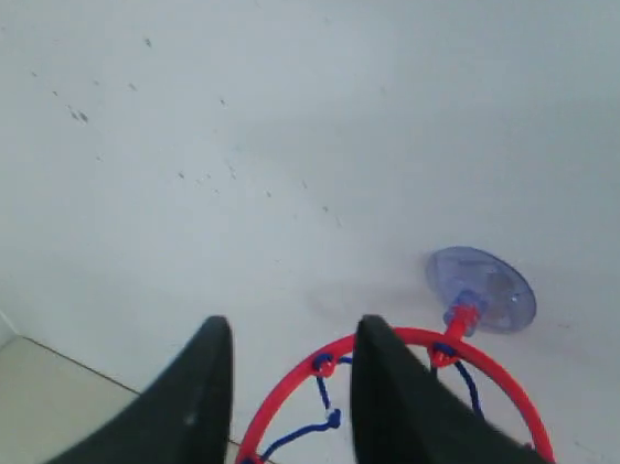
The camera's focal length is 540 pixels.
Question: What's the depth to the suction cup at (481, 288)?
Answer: 8.0 inches.

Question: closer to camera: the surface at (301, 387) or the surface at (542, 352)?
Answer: The surface at (542, 352).

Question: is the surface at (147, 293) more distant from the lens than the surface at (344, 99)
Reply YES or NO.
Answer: YES.

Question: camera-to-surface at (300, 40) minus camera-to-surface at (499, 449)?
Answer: 4.4 inches.

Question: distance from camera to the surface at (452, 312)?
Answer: 8.0 inches.

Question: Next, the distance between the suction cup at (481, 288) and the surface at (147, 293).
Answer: 10.8 inches.

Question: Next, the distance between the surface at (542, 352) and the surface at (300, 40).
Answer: 5.7 inches.

